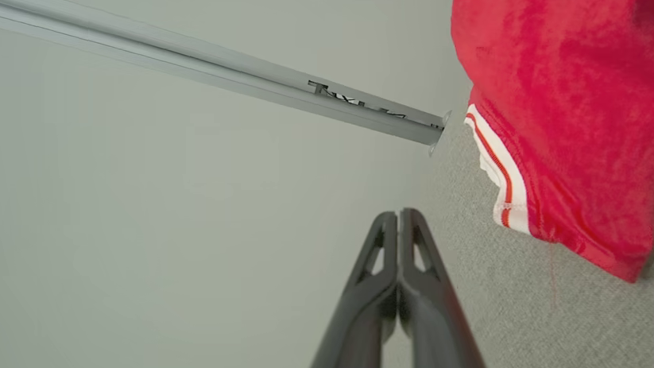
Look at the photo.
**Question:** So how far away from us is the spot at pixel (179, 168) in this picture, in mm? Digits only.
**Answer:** 808

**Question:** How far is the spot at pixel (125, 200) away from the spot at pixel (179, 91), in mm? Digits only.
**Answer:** 272

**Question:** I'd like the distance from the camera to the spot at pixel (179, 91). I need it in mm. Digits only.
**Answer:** 727

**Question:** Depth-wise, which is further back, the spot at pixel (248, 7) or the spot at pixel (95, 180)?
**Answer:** spot at pixel (95, 180)

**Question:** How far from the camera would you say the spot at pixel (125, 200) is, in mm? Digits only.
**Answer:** 852

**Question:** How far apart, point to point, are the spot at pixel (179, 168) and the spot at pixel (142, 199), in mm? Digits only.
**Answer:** 109

